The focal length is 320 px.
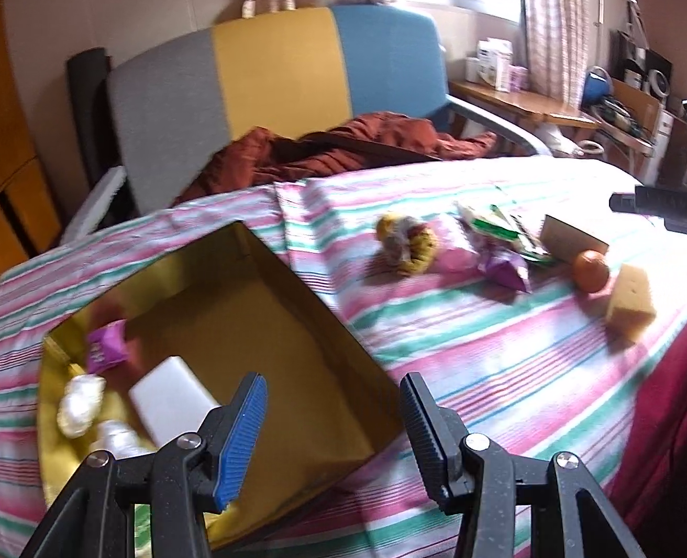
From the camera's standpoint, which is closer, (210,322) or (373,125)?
(210,322)

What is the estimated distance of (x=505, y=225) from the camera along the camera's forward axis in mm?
327

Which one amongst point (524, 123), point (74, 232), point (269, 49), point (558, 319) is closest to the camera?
point (558, 319)

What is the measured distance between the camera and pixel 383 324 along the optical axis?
0.929ft

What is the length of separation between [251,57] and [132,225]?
653 mm

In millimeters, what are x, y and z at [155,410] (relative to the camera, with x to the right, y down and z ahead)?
(-149, 103, 209)

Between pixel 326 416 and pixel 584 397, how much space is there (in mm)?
225

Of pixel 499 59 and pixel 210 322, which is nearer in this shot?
pixel 210 322

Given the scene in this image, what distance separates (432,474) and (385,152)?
600mm

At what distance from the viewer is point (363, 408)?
0.230m

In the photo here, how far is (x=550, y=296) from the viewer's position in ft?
0.979

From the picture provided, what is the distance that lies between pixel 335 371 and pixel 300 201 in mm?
295

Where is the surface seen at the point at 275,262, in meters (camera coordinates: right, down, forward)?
(-0.062, -0.015, 0.289)

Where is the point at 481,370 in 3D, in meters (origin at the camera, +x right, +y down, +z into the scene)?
(0.115, 0.074, 0.241)

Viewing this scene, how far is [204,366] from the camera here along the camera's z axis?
0.264 m

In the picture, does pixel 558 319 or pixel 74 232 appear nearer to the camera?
pixel 558 319

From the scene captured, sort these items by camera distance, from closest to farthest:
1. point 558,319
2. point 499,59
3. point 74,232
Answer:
point 558,319, point 74,232, point 499,59

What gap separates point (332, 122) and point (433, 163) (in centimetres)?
51.6

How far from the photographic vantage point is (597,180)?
20.79 inches

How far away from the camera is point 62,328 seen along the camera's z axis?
0.826 feet

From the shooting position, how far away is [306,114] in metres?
0.899

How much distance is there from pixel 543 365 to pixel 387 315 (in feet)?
0.501

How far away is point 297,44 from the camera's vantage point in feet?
2.571
